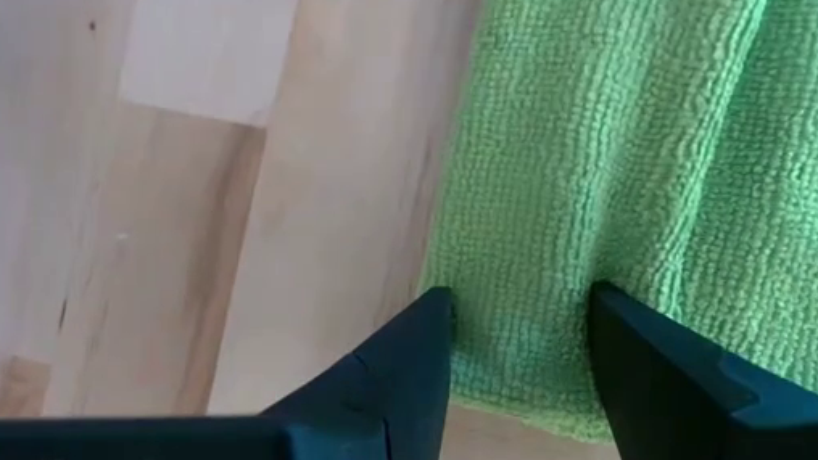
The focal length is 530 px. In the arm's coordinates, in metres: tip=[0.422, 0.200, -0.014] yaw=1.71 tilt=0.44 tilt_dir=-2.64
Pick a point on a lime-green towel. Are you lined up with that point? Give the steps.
Lime-green towel: at (717, 153)
Where the gripper would land: (526, 308)
Error right in the image ≈ 0.038 m
Error up in the image ≈ 0.031 m
Image right, in the arm's axes = (cos(yaw), sin(yaw)) = (cos(1.71), sin(1.71)) = (-0.139, 0.990)
Image up, in the arm's axes = (-sin(yaw), cos(yaw)) = (-0.990, -0.139)
Move = error right × image right + error up × image up = 0.038 × (-0.139, 0.990) + 0.031 × (-0.990, -0.139) = (-0.036, 0.033) m
New position = tip + move = (0.422, 0.200) + (-0.036, 0.033) = (0.386, 0.233) m
Length of the move = √((-0.036)² + 0.033²) = 0.049 m
Lined up (within 0.02 m)? 0.049 ≥ 0.02, so no
